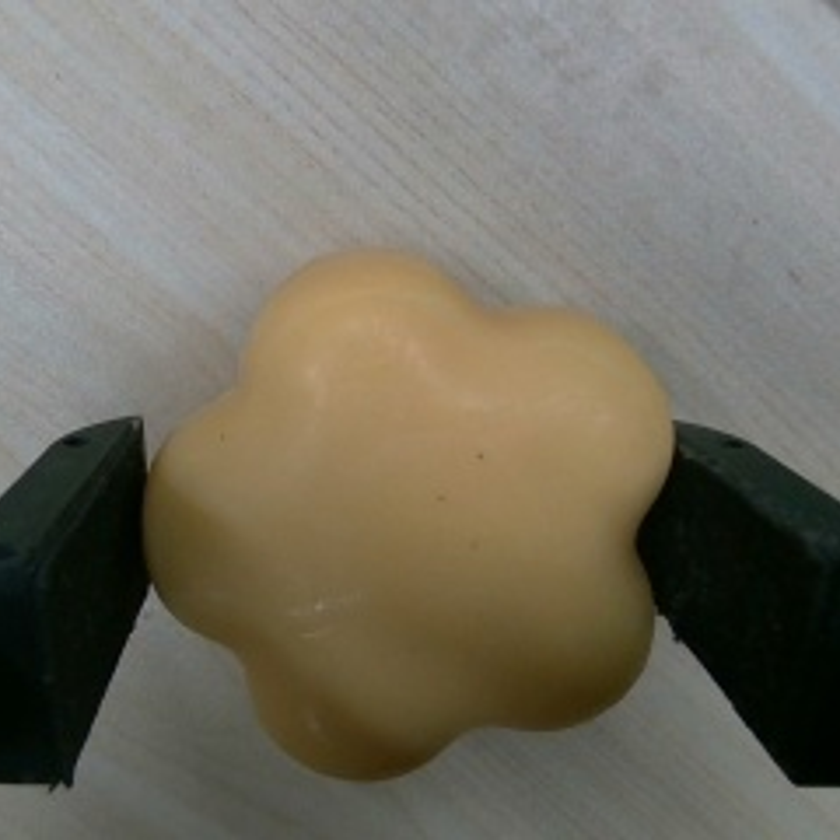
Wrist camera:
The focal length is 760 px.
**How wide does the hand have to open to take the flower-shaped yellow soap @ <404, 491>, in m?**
Close to 0.05 m.

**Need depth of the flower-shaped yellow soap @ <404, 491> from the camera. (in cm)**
Somewhere near 7 cm.

